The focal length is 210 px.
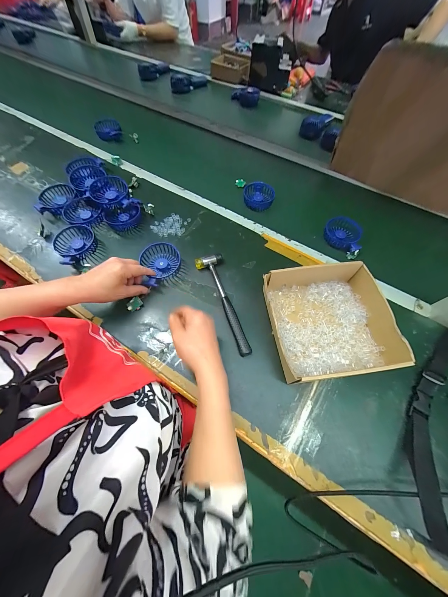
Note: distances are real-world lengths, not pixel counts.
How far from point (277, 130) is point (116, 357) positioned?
1090mm

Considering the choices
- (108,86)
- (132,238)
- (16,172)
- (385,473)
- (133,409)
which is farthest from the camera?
(108,86)

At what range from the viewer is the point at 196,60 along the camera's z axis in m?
0.950

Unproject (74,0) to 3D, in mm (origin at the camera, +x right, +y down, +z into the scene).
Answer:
(-559, -1118, 793)

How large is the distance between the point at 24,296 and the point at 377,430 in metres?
0.619

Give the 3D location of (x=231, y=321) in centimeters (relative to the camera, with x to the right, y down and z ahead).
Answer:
(1.6, 4.7, 42.6)

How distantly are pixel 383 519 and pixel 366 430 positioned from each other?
0.110 metres

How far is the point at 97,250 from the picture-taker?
1.670ft

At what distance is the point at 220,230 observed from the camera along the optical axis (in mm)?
532

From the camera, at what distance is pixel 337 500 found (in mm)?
315

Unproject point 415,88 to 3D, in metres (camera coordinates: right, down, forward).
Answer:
(0.384, -0.423, 0.426)

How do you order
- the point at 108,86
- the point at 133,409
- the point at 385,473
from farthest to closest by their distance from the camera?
1. the point at 108,86
2. the point at 385,473
3. the point at 133,409

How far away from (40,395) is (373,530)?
1.531ft

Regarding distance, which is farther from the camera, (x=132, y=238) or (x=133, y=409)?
(x=132, y=238)

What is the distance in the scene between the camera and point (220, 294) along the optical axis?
1.518 feet

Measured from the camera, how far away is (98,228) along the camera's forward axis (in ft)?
1.715

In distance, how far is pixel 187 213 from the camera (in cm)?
55.0

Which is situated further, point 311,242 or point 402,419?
point 311,242

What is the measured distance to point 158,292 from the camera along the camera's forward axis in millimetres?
462

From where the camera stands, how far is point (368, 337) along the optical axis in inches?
16.44

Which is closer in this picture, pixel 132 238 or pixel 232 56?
pixel 132 238

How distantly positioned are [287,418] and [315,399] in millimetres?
60

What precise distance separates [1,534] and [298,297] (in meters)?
0.463
